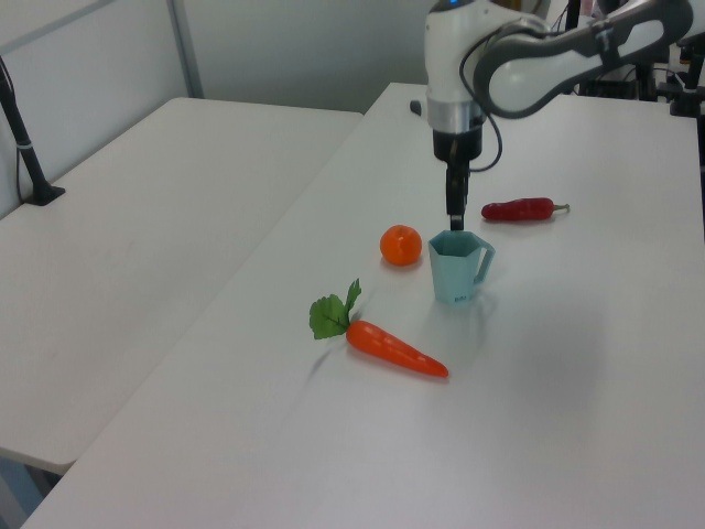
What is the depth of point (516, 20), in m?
0.893
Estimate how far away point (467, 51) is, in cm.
90.8
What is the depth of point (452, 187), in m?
1.006
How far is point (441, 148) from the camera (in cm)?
101.2
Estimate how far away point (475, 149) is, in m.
1.009
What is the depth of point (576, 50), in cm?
80.4
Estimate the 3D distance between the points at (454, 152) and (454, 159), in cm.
1.1
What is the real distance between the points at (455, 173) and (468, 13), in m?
0.238
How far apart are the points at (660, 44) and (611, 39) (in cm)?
5.8
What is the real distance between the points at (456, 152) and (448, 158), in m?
0.015
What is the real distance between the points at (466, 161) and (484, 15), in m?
0.212
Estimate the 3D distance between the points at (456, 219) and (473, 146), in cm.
12.3
